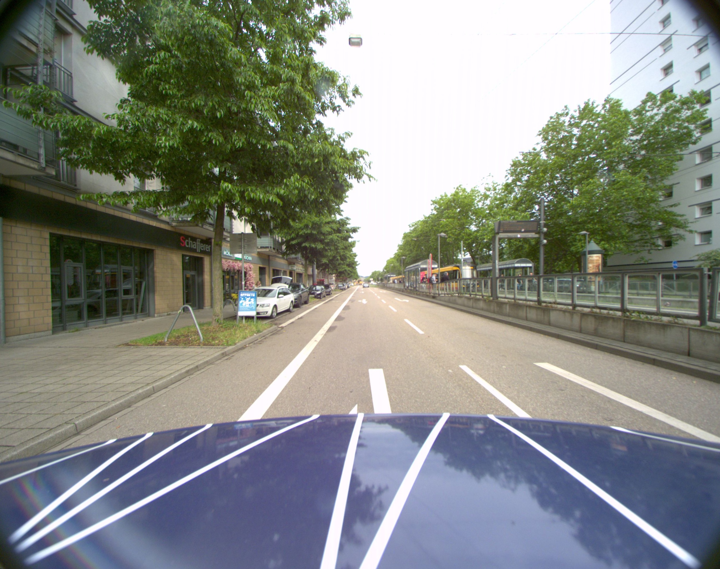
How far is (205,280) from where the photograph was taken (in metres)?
14.4

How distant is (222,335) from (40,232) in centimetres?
567

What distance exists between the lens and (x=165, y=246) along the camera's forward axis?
450 inches

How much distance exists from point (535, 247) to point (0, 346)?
50671 millimetres

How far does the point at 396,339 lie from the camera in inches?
293

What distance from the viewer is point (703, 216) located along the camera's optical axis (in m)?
25.7

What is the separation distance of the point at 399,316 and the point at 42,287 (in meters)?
11.9

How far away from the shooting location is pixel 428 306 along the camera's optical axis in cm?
1580

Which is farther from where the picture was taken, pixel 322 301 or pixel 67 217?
pixel 322 301

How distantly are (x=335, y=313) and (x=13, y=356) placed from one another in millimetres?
10571

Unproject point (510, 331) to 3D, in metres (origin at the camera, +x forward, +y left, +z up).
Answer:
(7.91, -4.66, -1.38)

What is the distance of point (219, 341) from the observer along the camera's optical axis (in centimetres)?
693

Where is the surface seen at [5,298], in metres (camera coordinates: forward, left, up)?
(6.35, 8.95, -0.29)

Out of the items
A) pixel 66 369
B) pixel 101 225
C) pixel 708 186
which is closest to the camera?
pixel 66 369

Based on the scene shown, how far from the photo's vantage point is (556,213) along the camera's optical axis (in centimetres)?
3060

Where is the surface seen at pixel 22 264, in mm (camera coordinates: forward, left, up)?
(6698, 8972, 613)

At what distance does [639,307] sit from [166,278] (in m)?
22.7

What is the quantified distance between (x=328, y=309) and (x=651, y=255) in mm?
39489

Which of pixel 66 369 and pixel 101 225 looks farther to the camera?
pixel 101 225

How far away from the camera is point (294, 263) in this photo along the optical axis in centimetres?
3339

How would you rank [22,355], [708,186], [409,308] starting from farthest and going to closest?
1. [708,186]
2. [409,308]
3. [22,355]

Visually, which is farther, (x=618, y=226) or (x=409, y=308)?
(x=618, y=226)

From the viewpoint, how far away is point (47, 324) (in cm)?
720
